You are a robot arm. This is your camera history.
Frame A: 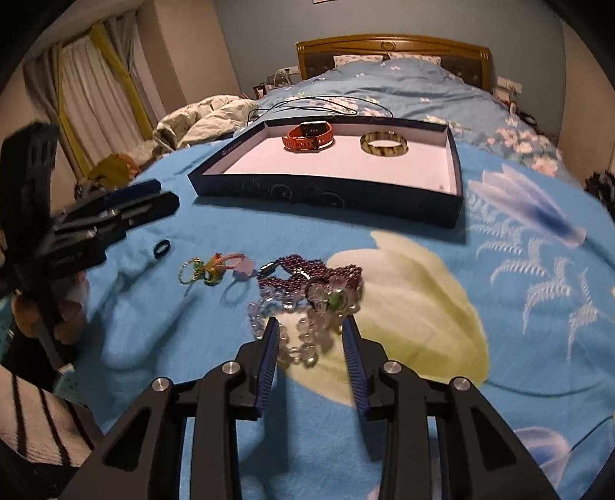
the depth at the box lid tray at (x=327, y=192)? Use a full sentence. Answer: The range from the camera to the box lid tray at (x=327, y=192) is 0.19 m.
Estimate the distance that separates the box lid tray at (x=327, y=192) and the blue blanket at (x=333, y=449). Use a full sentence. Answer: The distance of the box lid tray at (x=327, y=192) from the blue blanket at (x=333, y=449) is about 0.18 m.
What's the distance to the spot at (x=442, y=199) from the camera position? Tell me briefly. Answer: The spot at (x=442, y=199) sits 0.15 m from the camera.
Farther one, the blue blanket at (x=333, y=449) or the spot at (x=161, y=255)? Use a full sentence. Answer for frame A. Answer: From the camera's viewpoint, the farther of the blue blanket at (x=333, y=449) and the spot at (x=161, y=255) is the spot at (x=161, y=255).
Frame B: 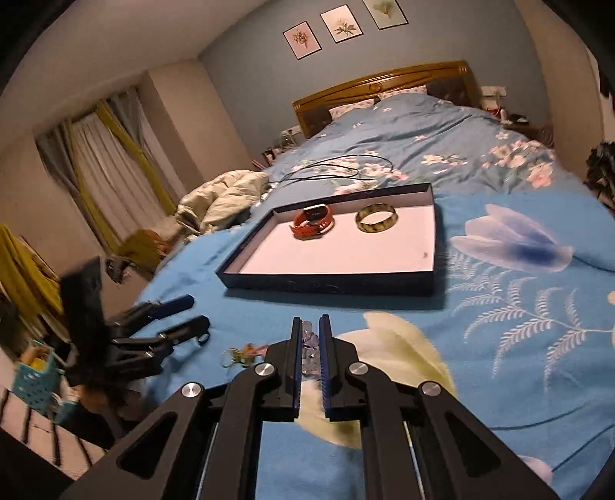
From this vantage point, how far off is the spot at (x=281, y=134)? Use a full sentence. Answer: Relative to the camera, the spot at (x=281, y=134) sits at a depth of 2.44 m.
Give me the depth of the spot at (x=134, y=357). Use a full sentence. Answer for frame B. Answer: The image puts the spot at (x=134, y=357) at a depth of 0.15 m.
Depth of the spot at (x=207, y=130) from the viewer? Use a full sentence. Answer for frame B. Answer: The distance between the lens and the spot at (x=207, y=130) is 2.30 m.
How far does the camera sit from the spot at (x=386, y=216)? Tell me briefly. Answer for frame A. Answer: The spot at (x=386, y=216) is at a depth of 0.19 m.
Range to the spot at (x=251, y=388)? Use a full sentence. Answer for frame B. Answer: The camera is separated from the spot at (x=251, y=388) by 0.07 m.
